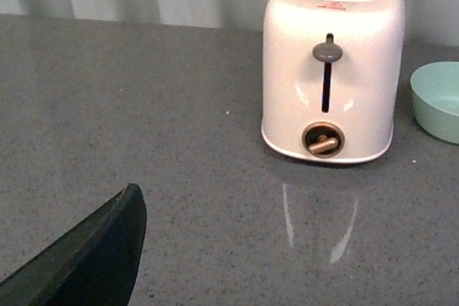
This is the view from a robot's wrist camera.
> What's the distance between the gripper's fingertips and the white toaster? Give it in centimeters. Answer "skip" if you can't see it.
The fingertips are 31.8cm from the white toaster.
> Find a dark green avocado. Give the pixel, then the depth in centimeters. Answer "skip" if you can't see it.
skip
